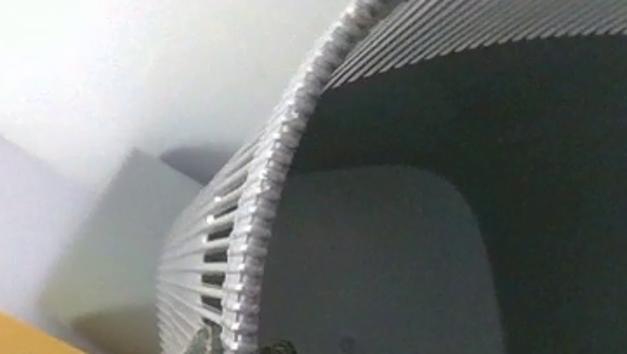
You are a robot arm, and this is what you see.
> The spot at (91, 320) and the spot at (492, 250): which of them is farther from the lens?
the spot at (91, 320)
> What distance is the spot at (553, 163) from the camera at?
219 mm
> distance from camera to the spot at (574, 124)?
209 mm
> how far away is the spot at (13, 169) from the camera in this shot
900 mm
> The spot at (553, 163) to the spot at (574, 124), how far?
14 mm
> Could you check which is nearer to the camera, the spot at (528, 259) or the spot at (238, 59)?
the spot at (528, 259)
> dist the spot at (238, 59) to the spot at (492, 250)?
509 mm
